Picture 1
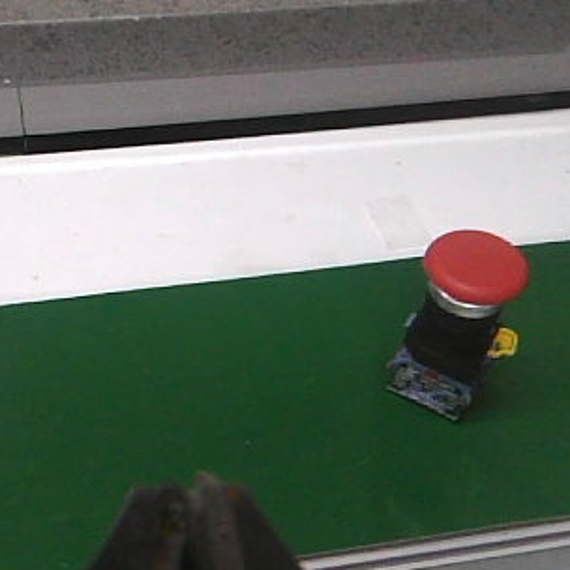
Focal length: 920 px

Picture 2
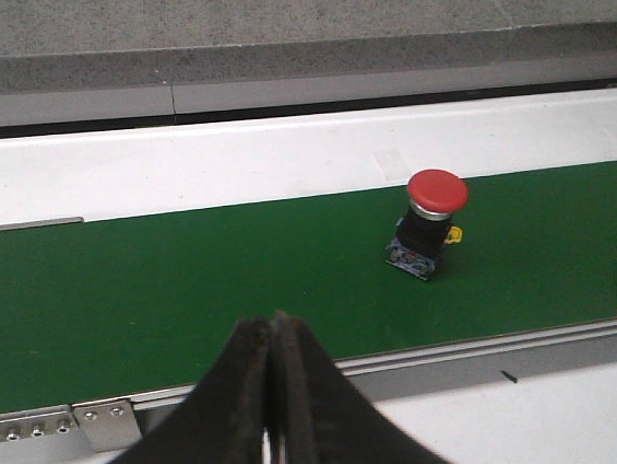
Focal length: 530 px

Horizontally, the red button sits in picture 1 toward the right.
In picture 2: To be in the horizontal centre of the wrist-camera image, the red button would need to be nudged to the left.
